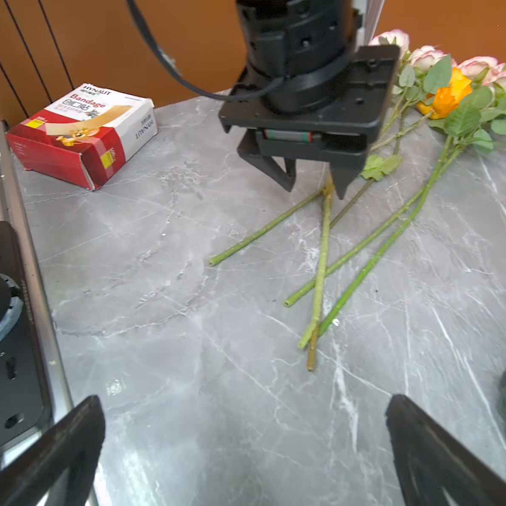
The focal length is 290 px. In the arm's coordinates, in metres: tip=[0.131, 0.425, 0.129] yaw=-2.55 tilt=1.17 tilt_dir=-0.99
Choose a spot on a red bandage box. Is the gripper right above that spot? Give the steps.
Red bandage box: pixel (75, 142)
Spot straight below the gripper: (238, 456)
Offset right in the picture: about -0.179 m
Offset up in the picture: about 0.260 m
Picture right, in the arm's axes = (cos(yaw), sin(yaw)) = (cos(-2.55), sin(-2.55)) = (-0.830, -0.558)
Picture up, in the arm's axes = (-sin(yaw), cos(yaw)) = (0.558, -0.830)
Move = offset right * picture right + offset up * picture up = -0.179 * (-0.830, -0.558) + 0.260 * (0.558, -0.830) = (0.294, -0.116) m
Goal = tip + move = (0.131, 0.425) + (0.294, -0.116) = (0.425, 0.309) m
Distance to move = sqrt(0.294^2 + (-0.116)^2) = 0.316 m
Lined up (within 0.02 m)? 0.316 >= 0.02, so no
